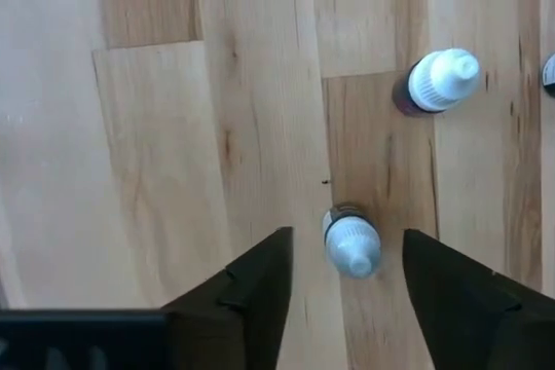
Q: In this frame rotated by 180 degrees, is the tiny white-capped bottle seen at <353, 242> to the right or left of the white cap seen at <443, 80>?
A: right
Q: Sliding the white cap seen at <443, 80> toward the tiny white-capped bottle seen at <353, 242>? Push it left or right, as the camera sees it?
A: left
